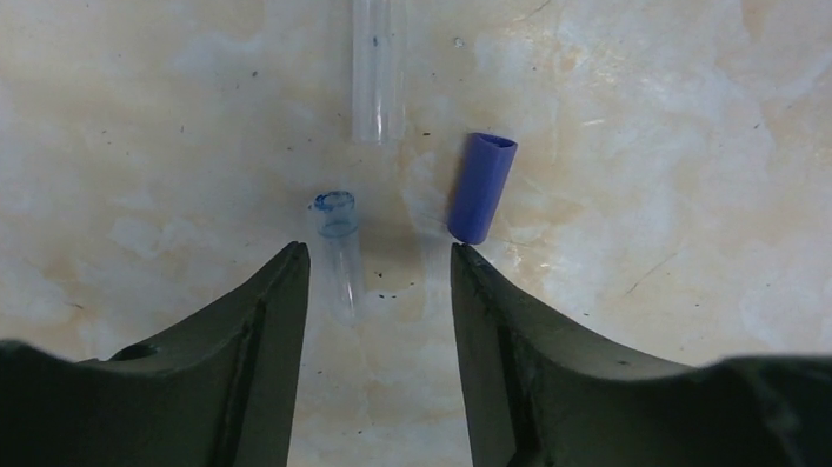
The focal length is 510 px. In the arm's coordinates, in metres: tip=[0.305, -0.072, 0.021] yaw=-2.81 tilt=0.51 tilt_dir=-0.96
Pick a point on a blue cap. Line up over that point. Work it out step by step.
Blue cap: at (490, 153)
Spot straight below the gripper: (384, 240)
Offset right in the image ≈ 0.030 m
Offset up in the image ≈ 0.032 m
Image right, in the arm's axes = (cos(yaw), sin(yaw)) = (cos(-2.81), sin(-2.81)) = (-0.946, -0.326)
Image up, in the arm's axes = (-sin(yaw), cos(yaw)) = (0.326, -0.946)
Move = offset right × image right + offset up × image up = 0.030 × (-0.946, -0.326) + 0.032 × (0.326, -0.946) = (-0.018, -0.040) m
Target = tip + move = (0.305, -0.072) + (-0.018, -0.040) = (0.287, -0.112) m
Distance to move = √((-0.018)² + (-0.040)²) = 0.044 m
Already lined up (within 0.02 m)? 0.044 ≥ 0.02, so no
